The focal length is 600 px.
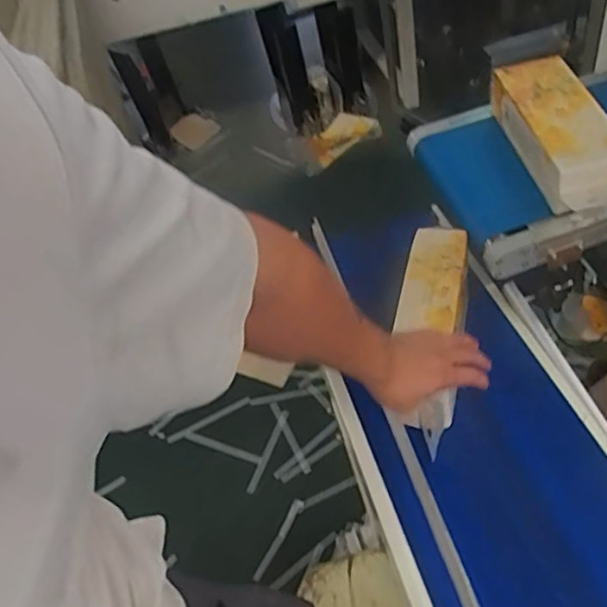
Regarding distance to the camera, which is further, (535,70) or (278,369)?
(278,369)

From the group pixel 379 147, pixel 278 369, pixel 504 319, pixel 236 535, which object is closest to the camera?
pixel 504 319

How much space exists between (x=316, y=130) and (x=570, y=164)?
1584 mm

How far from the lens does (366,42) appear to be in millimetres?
2292

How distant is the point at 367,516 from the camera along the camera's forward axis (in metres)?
1.324

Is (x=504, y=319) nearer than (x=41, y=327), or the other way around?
(x=41, y=327)

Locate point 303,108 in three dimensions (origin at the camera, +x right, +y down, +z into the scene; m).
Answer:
(0.018, -0.720, 2.301)

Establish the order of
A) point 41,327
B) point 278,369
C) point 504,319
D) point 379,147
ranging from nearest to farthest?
point 41,327 → point 504,319 → point 278,369 → point 379,147

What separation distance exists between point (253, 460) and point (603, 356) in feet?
3.175

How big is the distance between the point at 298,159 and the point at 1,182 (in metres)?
2.131

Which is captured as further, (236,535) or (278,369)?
(278,369)

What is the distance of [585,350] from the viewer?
4.959 feet

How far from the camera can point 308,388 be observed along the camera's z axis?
1.647m

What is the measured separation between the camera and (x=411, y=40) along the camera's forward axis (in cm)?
205.6

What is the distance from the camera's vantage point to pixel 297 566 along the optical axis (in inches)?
53.50

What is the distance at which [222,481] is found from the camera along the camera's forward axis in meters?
1.543

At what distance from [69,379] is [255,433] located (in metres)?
1.389

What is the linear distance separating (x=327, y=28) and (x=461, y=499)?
195.4cm

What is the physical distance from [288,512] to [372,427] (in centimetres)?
68.2

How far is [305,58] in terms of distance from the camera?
227.5 cm

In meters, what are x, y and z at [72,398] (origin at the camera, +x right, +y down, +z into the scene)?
(-0.093, 0.041, 0.272)

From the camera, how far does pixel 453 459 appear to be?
2.732 feet

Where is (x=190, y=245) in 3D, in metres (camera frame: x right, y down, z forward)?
(-0.059, -0.031, 0.349)
